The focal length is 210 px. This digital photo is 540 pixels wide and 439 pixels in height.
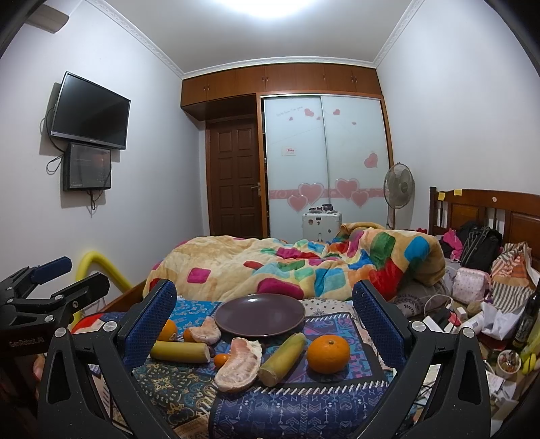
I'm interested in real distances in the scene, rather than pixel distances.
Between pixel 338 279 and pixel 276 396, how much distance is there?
0.558 meters

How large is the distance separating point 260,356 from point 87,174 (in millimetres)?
1389

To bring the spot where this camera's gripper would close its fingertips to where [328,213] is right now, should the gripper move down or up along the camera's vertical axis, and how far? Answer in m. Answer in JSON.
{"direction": "up", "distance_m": 0.130}

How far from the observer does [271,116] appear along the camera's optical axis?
2173 millimetres

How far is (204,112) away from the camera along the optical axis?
8.299 feet

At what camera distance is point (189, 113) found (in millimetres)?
2491

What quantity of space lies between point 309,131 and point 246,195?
1250mm

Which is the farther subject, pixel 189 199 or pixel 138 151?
pixel 189 199

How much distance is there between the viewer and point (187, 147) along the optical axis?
2534mm

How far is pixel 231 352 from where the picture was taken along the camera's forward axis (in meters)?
0.276

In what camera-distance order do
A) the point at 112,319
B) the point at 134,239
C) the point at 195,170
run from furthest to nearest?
the point at 195,170, the point at 134,239, the point at 112,319

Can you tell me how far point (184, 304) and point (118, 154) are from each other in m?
1.459

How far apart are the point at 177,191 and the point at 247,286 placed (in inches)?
78.16

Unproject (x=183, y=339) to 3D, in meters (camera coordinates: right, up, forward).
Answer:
(-0.160, -0.229, 0.346)

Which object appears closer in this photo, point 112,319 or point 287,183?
point 112,319

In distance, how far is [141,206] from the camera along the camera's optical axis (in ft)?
5.407

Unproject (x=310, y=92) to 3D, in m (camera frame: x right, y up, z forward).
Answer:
(0.532, 1.510, 2.008)

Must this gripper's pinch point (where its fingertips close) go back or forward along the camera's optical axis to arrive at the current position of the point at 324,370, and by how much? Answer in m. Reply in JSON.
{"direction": "forward", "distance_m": 0.102}

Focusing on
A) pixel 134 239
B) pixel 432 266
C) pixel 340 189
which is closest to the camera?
pixel 432 266

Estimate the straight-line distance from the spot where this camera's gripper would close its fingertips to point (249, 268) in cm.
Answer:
70.9

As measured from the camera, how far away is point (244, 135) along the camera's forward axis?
280.0cm

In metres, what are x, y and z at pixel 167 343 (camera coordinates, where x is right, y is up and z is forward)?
(-0.163, -0.201, 0.284)

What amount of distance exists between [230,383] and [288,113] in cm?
244.3

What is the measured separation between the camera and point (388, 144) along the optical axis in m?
1.978

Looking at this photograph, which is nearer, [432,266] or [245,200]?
[432,266]

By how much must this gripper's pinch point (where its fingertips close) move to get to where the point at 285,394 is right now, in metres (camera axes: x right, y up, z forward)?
(0.028, -0.191, 0.079)

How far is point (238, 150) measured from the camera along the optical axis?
2841 millimetres
